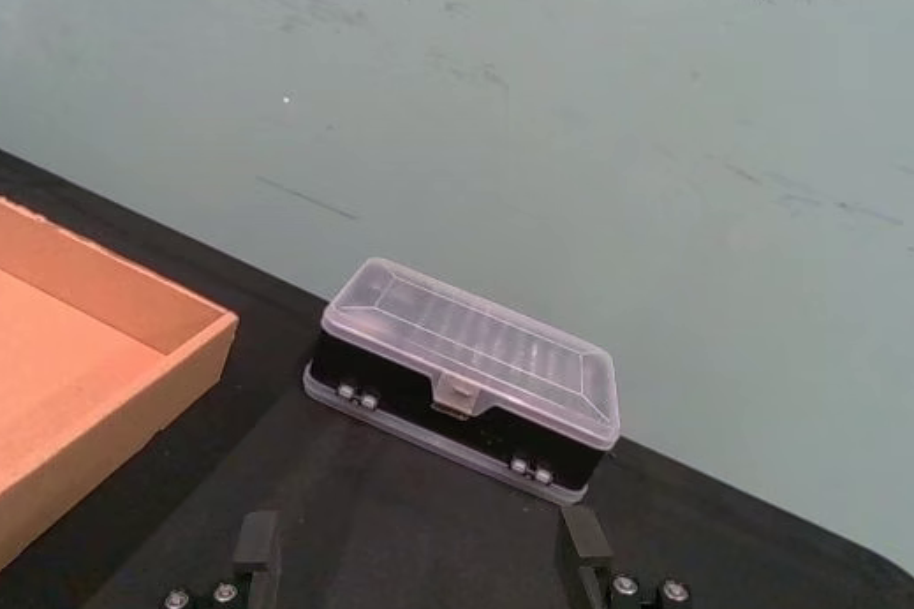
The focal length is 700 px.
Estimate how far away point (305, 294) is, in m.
0.448
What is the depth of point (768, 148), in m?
0.565
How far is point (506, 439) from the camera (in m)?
0.345
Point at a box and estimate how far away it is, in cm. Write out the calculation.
Position in the image: (502, 393)
Edge pixels: (322, 317), (616, 441)
Size in the image = √((616 − 322)² + (441 − 317)²) = 319 px
True size ≈ 15.4 cm
Distance from the camera = focal length × true size ÷ size in the image = 700 × 15.4 ÷ 319 = 33.8 cm
